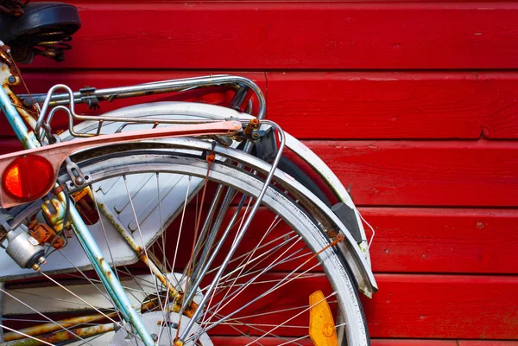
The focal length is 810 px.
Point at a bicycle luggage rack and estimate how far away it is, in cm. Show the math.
Position in the image: (129, 93)
Opposite edges: (25, 104), (260, 90)
Size in pixels = sqrt((260 - 25)^2 + (104 - 90)^2) = 235 px
Physical size: about 40.8 cm
Depth = focal length * physical size / size in pixels = 810 * 40.8 / 235 = 140.6 cm
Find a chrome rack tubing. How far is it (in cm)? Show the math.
Position in the image: (166, 88)
Opposite edges: (21, 95), (257, 86)
Size in pixels = sqrt((257 - 21)^2 + (95 - 86)^2) = 236 px
Physical size: about 41.2 cm
Depth = focal length * physical size / size in pixels = 810 * 41.2 / 236 = 141.4 cm
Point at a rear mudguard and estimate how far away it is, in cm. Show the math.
Position in the image: (293, 144)
Opposite edges: (125, 107), (366, 237)
Size in pixels = sqrt((366 - 125)^2 + (237 - 107)^2) = 274 px
Physical size: about 48.9 cm
Depth = focal length * physical size / size in pixels = 810 * 48.9 / 274 = 144.6 cm
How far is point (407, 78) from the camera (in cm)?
155.7
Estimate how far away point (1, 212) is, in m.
1.237
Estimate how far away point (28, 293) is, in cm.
149.6
